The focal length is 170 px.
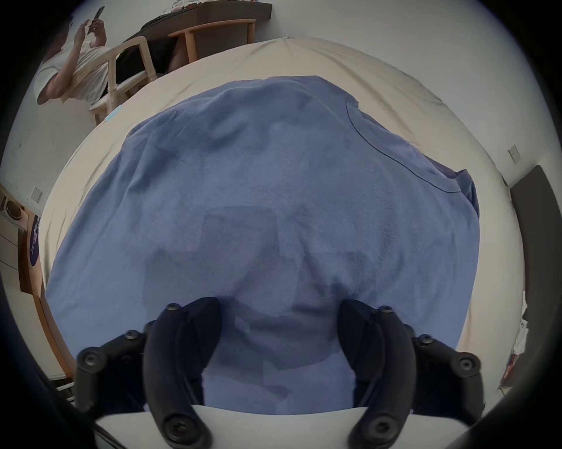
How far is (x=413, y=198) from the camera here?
0.132 metres

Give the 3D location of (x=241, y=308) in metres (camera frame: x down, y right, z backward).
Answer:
(0.068, -0.033, -0.123)

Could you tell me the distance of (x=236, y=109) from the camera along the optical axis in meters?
0.166

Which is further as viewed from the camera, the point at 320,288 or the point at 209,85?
the point at 209,85

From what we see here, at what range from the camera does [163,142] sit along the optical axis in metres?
0.149

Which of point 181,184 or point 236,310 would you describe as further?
point 181,184

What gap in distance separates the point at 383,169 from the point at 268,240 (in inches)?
5.81

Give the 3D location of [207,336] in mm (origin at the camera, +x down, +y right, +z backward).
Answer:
(79, -52, -94)

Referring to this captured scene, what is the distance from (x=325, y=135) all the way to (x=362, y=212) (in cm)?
9.9

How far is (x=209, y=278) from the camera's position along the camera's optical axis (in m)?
0.127

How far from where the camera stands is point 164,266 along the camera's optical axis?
0.125 metres

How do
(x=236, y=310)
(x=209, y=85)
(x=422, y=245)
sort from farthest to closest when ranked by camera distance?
(x=209, y=85), (x=422, y=245), (x=236, y=310)

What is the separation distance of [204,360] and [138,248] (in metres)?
0.124

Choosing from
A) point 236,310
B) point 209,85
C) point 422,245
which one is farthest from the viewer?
point 209,85

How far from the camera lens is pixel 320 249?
5.35 inches

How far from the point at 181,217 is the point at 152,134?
0.425ft

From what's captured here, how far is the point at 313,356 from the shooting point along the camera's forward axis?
0.368 ft

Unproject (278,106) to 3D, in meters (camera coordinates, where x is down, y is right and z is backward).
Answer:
(-0.149, -0.003, -0.175)

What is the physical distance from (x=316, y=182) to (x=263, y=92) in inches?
5.80

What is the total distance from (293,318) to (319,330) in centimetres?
2.7

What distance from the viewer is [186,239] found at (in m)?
0.133

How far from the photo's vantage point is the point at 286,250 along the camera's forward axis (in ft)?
0.449

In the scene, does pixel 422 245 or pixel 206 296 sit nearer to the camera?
pixel 206 296
